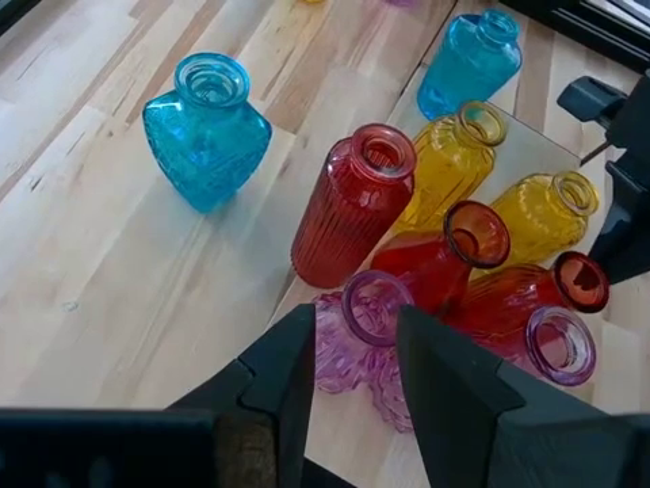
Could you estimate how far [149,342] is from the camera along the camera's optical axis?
317 millimetres

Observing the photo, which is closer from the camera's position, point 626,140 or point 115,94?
point 626,140

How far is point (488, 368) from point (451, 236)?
0.613ft

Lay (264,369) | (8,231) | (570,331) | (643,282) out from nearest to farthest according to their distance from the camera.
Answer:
(264,369)
(570,331)
(8,231)
(643,282)

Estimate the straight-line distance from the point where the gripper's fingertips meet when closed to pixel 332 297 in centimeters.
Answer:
14.9

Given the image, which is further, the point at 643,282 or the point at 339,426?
the point at 643,282

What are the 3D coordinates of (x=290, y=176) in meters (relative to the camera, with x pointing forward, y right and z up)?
(0.410, -0.032, 0.062)

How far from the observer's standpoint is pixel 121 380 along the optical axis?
302mm

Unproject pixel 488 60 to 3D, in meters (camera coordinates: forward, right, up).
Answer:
(0.369, 0.137, 0.154)

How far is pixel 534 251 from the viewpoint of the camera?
12.45 inches

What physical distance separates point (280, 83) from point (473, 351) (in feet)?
1.397

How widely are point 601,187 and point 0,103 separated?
625 mm

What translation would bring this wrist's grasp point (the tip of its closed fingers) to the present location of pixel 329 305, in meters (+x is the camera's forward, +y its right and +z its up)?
(0.143, -0.007, -0.015)

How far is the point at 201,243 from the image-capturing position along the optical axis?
359 mm

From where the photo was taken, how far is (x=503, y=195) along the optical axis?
1.085 feet

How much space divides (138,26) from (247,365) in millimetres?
466

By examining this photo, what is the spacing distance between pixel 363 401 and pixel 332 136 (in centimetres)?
26.0

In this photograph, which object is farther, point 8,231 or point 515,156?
point 515,156

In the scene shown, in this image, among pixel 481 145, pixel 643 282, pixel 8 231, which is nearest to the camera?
pixel 481 145

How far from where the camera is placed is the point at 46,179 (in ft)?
1.134

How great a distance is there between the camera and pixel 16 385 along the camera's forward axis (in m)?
0.284

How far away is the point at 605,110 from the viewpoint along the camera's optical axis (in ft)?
0.827

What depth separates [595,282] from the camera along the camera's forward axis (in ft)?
0.618

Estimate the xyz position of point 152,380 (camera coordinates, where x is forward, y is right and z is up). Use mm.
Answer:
(307, -122, -96)

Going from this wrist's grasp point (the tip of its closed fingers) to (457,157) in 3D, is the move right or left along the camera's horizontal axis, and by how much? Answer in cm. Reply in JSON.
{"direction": "right", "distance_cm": 7.9}

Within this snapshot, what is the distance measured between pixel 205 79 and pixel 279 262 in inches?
6.17

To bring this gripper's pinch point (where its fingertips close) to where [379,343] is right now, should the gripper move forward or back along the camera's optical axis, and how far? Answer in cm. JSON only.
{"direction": "forward", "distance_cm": 9.0}
